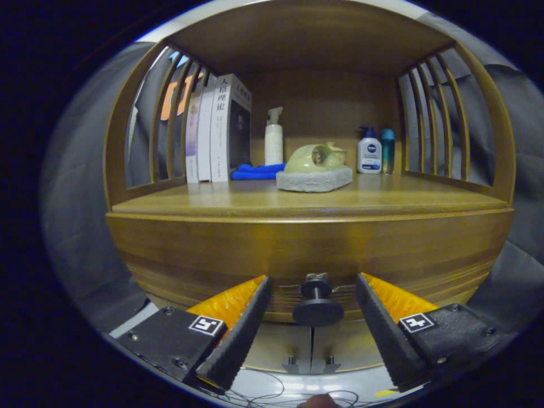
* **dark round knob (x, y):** 317,306
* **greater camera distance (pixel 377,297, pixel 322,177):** pixel 322,177
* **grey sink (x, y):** Not in frame
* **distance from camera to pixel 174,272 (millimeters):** 164
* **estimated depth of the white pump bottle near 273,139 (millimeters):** 412
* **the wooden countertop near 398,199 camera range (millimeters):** 131
